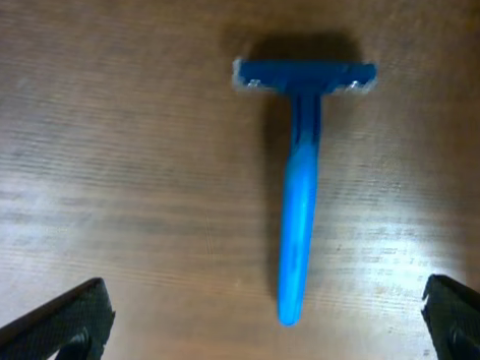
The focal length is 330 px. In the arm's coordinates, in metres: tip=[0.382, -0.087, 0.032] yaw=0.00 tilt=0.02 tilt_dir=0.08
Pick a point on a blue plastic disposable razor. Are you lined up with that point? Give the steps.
Blue plastic disposable razor: at (296, 187)
Where the gripper would land: (267, 217)
Gap right in the image ≈ 0.009 m
Gap up in the image ≈ 0.021 m
Image right, in the arm's axes = (cos(yaw), sin(yaw)) = (cos(0.00), sin(0.00)) = (1.000, 0.000)
Image up, in the arm's axes = (-sin(yaw), cos(yaw)) = (0.000, 1.000)
Move = gap right × image right + gap up × image up = 0.009 × (1.000, 0.000) + 0.021 × (0.000, 1.000) = (0.009, 0.021) m
Target = tip + move = (0.382, -0.087) + (0.009, 0.021) = (0.391, -0.066) m
Distance to move = √(0.009² + 0.021²) = 0.023 m
Lined up (within 0.02 m)? 0.023 ≥ 0.02, so no
